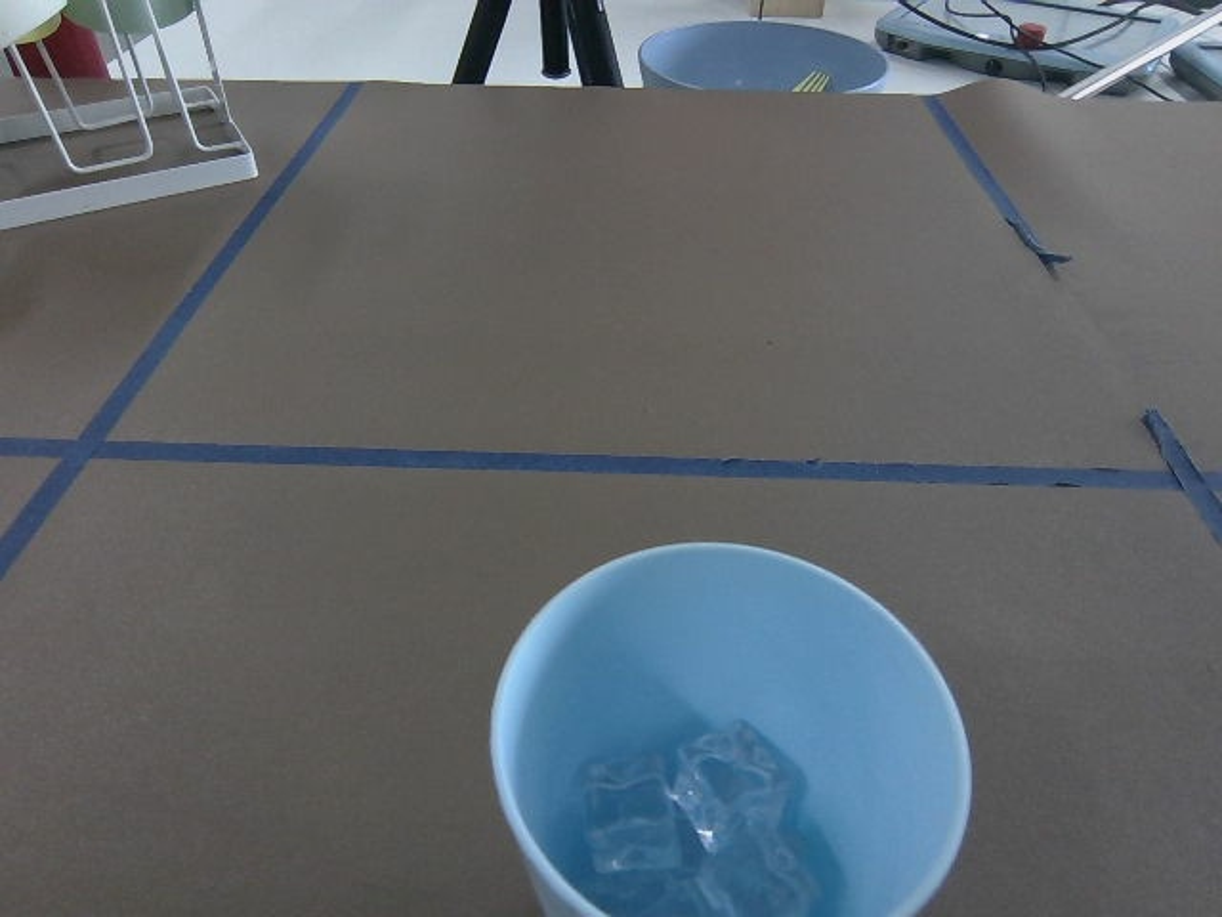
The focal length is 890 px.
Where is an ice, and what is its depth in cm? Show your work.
Position in the image: (638, 778)
Opposite edges: (586, 821), (673, 810)
Span in pixels = sqrt((673 - 586)^2 + (821 - 810)^2) = 88 px
Physical span ≈ 2.0 cm
Depth = focal length * physical span / span in pixels = 890 * 2.0 / 88 = 20.2 cm
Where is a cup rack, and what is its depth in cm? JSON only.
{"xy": [104, 180], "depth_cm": 49.2}
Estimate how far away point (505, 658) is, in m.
0.258
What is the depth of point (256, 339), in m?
0.381
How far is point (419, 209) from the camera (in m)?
0.477
